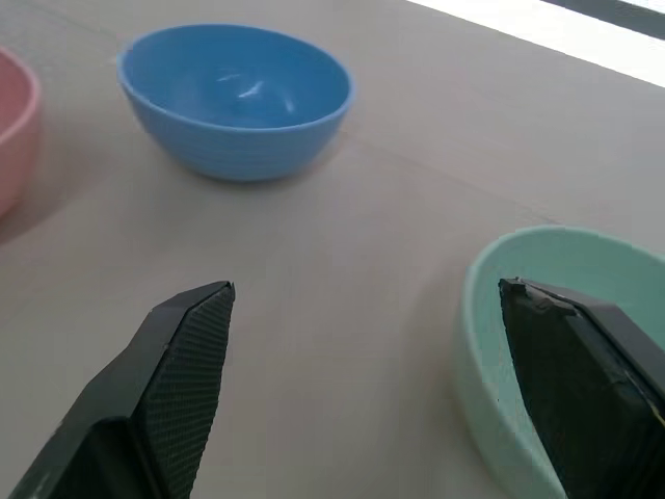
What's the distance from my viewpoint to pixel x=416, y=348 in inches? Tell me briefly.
7.8 inches, roughly.
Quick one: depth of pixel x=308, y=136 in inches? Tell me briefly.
Approximately 8.4 inches.
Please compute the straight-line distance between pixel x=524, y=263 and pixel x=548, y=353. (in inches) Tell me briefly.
~4.9 inches
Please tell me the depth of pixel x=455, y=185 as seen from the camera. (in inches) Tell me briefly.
11.8 inches, roughly.
